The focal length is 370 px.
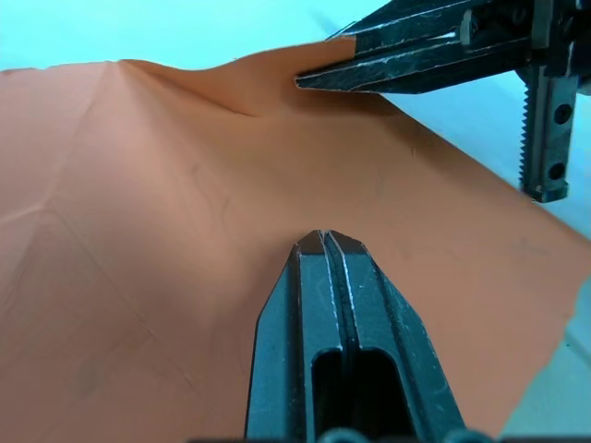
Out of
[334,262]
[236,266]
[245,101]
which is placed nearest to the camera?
[334,262]

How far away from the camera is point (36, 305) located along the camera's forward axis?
7.9cm

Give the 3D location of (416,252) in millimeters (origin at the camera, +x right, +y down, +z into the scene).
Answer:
(38, 10, 113)

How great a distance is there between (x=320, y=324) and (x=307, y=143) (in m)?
0.08

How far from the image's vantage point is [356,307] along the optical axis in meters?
0.07

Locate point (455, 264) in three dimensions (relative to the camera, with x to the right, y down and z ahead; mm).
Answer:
(50, 14, 114)

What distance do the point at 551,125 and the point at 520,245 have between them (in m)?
0.04

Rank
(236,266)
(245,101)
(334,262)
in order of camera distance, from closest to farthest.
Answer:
1. (334,262)
2. (236,266)
3. (245,101)

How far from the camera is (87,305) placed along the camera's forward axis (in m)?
0.08

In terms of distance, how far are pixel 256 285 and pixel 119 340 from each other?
0.03 meters

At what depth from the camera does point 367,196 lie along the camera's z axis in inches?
4.75

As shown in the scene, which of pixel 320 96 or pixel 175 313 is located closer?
pixel 175 313

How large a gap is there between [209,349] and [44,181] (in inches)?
2.34

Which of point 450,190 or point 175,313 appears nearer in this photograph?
point 175,313

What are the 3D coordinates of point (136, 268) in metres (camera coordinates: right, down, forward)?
(-0.039, 0.012, 0.089)

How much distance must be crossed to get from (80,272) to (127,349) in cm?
2.2

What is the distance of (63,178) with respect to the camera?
0.09 m

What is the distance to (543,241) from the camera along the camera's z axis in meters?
0.12

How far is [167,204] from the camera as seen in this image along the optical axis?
99 mm

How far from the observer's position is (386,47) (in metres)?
0.11

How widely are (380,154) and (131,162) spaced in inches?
3.18

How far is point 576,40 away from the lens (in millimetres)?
100

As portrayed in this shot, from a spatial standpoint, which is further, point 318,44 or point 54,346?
point 318,44
